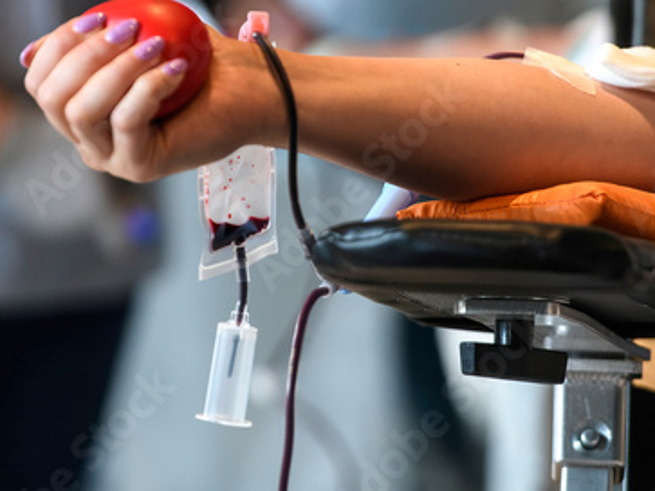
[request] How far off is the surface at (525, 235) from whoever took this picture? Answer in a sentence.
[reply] Seen from the camera, the surface at (525, 235) lies at a depth of 80.0 centimeters.
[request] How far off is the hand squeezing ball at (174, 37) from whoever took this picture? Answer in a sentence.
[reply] Seen from the camera, the hand squeezing ball at (174, 37) lies at a depth of 82.9 centimeters.
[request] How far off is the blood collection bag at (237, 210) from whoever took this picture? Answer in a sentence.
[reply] Seen from the camera, the blood collection bag at (237, 210) lies at a depth of 94.3 centimeters.
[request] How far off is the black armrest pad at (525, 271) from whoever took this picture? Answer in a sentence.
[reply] Seen from the camera, the black armrest pad at (525, 271) lies at a depth of 79.9 centimeters.
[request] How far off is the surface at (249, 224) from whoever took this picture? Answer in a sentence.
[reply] Seen from the camera, the surface at (249, 224) lies at a depth of 94.5 centimeters.
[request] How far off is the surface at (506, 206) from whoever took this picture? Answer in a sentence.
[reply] Seen from the camera, the surface at (506, 206) lies at a depth of 91.0 centimeters.
